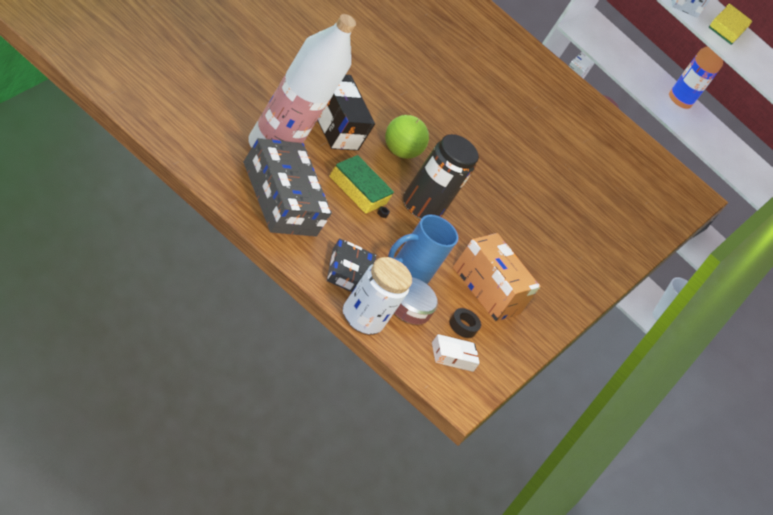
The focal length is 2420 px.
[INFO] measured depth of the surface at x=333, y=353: 5.3 metres
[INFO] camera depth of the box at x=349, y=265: 4.1 metres
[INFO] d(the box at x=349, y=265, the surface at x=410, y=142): 0.4 metres
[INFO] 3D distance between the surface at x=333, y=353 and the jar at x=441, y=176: 1.1 metres
